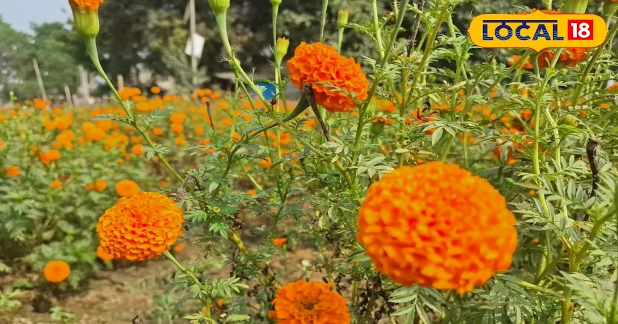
> How far is the large orange marigold bloom at (436,227) from me, looking through this camera?
23.8 centimetres
> Judging from the image, how far is the green flower stem at (124,105) from the large orange marigold bloom at (436,227)?
23.7 centimetres
> What is the depth value of the point at (449,194)?
24.6 centimetres
> So how far away from us is the green flower stem at (124,105) in this picture?
36.9 centimetres
> The point at (449,194) from the point at (460,253), distance?
2.7 centimetres
> distance camera the point at (460,253)
23.5 centimetres
> Less than 10 centimetres from the camera: is that where the point at (420,254) is?
No
